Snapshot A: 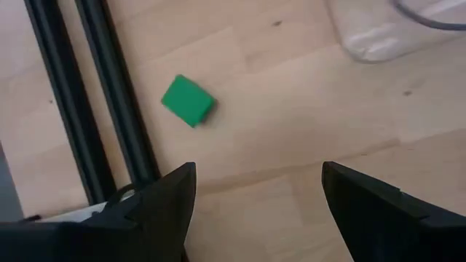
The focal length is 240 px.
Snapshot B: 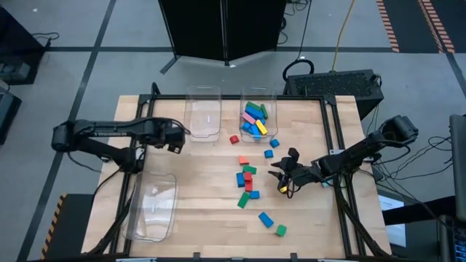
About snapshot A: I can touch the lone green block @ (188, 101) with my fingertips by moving 2.0 inches to the left, 0.5 inches up and 4.2 inches forward.
